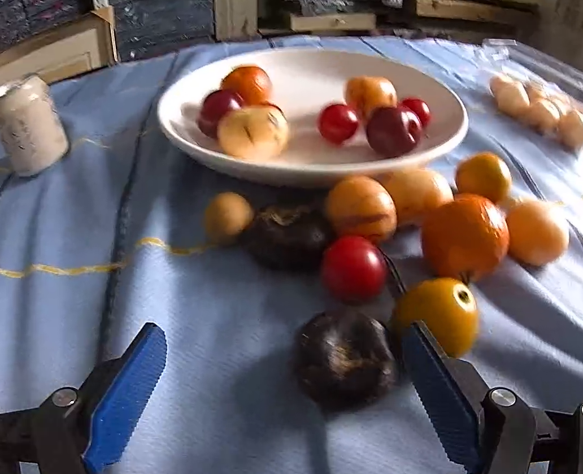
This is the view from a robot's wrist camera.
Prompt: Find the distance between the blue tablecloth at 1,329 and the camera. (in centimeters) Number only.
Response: 15.1

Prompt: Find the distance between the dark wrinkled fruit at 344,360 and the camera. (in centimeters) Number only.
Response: 12.6

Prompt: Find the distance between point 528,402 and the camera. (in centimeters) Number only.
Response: 12.1

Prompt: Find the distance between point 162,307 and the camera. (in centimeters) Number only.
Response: 16.3

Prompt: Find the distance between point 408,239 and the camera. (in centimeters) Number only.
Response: 19.3

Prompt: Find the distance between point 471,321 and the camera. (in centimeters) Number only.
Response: 12.4

